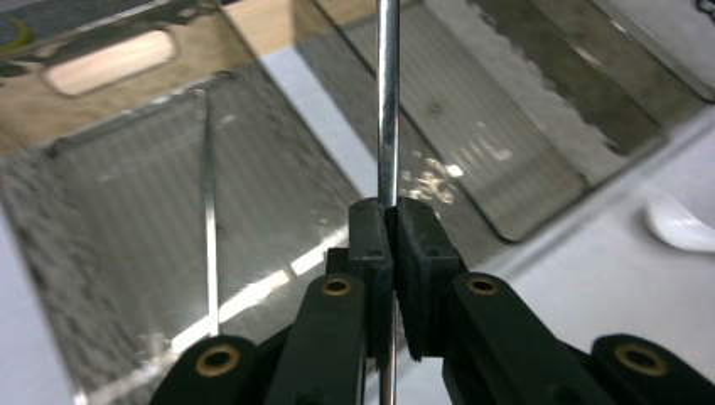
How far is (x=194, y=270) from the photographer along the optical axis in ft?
0.808

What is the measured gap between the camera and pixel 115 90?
272 millimetres

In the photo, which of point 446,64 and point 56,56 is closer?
point 56,56

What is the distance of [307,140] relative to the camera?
0.223m

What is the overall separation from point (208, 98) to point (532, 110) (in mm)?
280

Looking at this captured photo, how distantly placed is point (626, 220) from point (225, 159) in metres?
0.328

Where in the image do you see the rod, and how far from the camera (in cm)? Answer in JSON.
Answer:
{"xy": [387, 102], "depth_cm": 9.3}

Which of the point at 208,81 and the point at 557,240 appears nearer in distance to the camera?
the point at 557,240

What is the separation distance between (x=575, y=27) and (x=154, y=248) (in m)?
0.373

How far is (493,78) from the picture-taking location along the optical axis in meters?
0.344

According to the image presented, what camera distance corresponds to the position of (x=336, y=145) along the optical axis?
29.9 cm

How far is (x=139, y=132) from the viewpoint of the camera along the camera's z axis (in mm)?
285

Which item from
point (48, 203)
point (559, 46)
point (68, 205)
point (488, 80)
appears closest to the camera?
point (48, 203)

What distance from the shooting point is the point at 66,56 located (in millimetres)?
233

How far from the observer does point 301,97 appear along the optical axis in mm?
315

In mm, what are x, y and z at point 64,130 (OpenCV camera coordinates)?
(-221, -55, 274)

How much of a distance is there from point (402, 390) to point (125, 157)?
259mm

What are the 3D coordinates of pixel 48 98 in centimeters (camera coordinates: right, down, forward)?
(-21.1, -7.1, 24.7)
